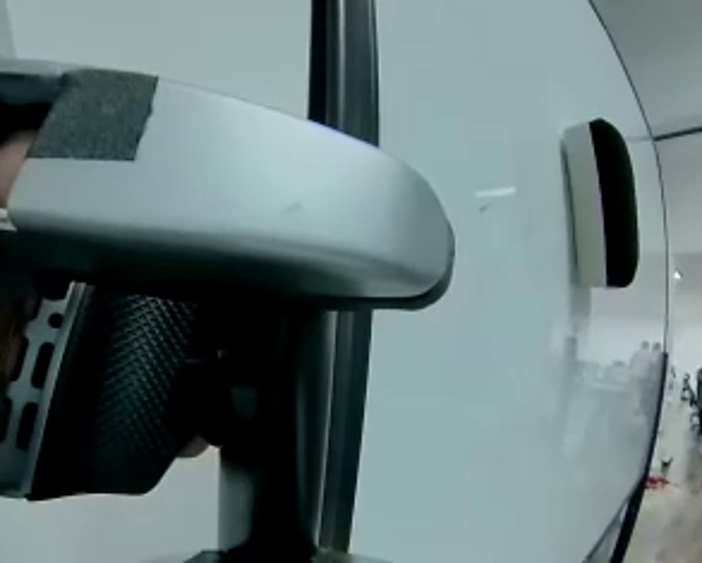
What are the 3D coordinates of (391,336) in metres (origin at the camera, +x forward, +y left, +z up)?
(0.331, -0.038, -0.049)

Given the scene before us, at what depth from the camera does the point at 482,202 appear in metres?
0.420

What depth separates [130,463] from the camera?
0.088 metres

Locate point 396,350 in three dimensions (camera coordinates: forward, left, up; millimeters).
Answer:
(333, -43, -63)

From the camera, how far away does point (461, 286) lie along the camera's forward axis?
1.269 ft

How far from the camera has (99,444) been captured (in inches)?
3.31

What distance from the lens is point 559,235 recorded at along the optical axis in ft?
1.710

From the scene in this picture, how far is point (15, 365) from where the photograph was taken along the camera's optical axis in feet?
0.247

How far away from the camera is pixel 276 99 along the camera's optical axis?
28.7 centimetres

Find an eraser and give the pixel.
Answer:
(602, 200)

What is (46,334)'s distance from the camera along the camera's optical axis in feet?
0.269
